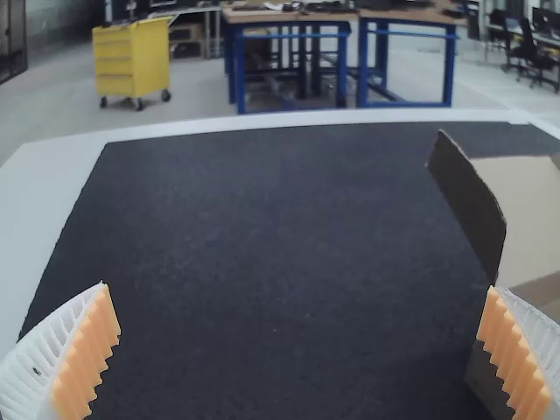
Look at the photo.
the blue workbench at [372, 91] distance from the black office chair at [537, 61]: 367.2 cm.
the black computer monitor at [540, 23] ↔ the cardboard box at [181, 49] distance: 562.1 cm.
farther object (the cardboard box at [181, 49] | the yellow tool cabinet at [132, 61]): The cardboard box.
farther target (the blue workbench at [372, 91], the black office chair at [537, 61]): The black office chair.
